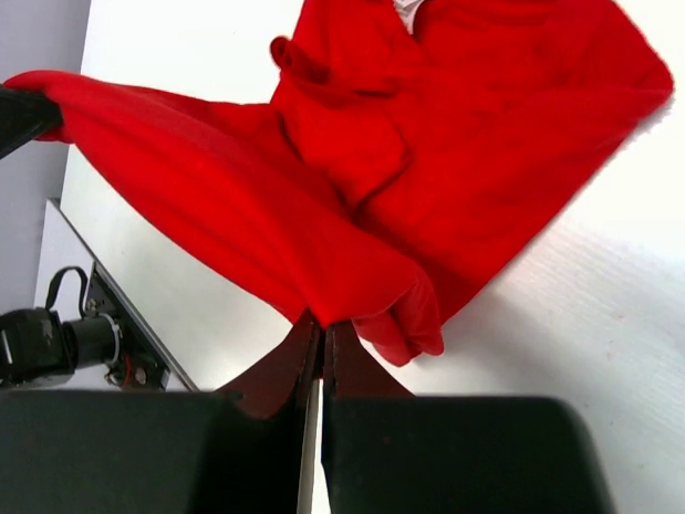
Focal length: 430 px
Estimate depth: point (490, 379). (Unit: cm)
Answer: 26.4 centimetres
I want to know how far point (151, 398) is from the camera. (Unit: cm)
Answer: 3.3 centimetres
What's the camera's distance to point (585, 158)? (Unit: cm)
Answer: 21.7 centimetres
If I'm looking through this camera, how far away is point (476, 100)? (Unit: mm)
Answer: 252 millimetres
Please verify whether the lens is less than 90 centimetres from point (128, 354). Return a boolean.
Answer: true
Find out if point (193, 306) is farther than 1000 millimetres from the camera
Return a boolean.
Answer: false
